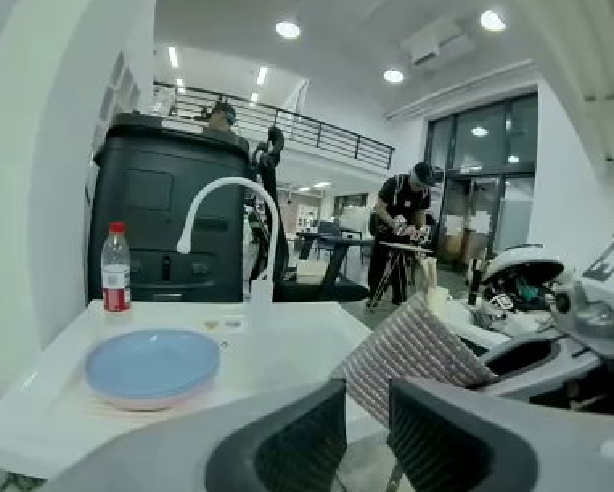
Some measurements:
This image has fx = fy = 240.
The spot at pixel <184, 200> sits 827 millimeters from the camera.
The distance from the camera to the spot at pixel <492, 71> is 3625 millimeters.
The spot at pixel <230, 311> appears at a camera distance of 657 millimeters.
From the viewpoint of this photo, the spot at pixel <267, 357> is 589 millimeters away.
